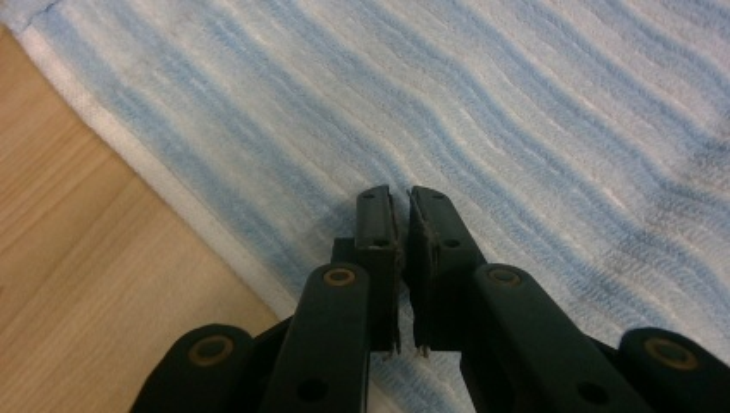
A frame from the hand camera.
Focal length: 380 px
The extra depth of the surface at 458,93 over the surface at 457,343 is 4.2 cm.
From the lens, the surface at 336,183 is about 11.8 cm away.
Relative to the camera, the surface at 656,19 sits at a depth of 12.6 cm.
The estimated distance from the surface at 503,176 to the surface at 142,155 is 11.6 cm.
